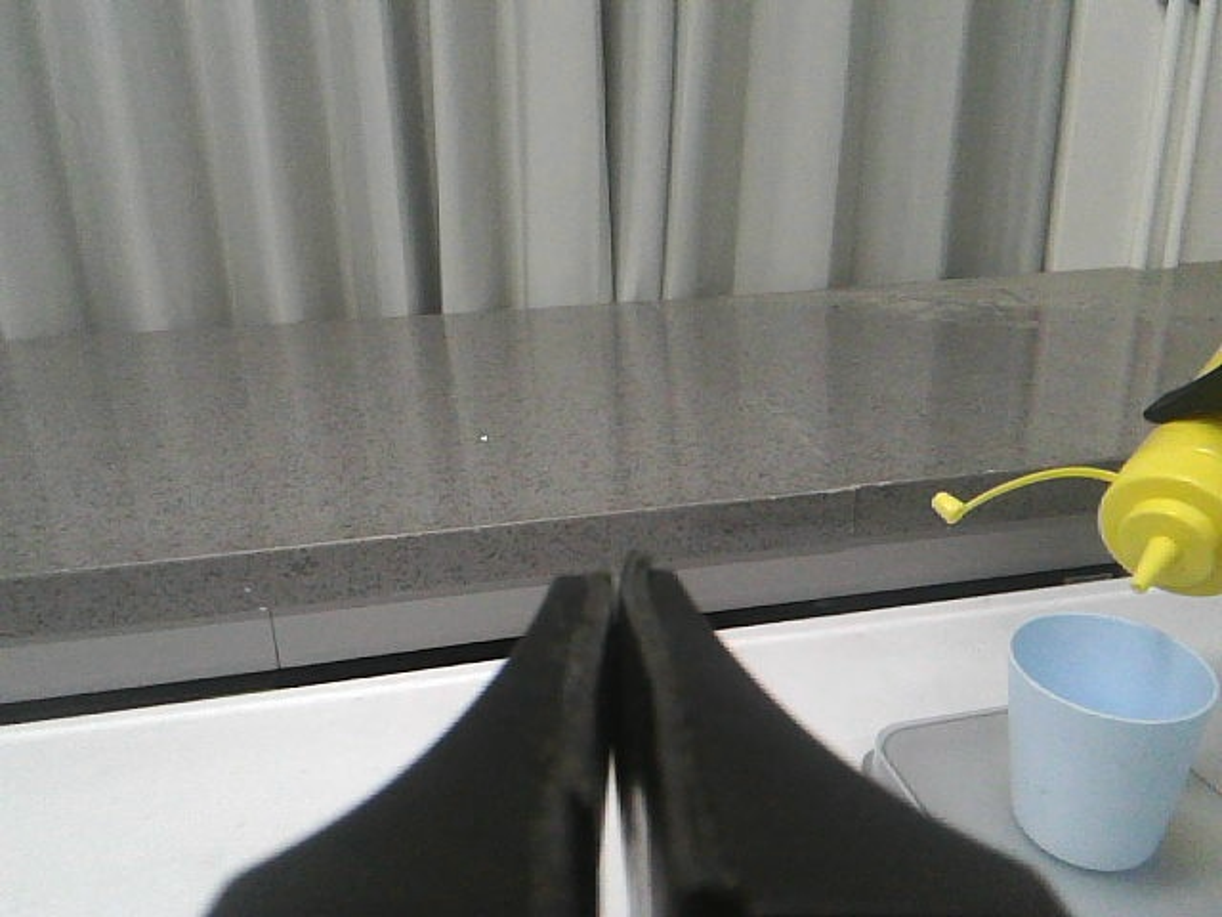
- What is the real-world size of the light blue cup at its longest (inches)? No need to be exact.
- 4 in
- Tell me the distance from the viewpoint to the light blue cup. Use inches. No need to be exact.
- 16 in
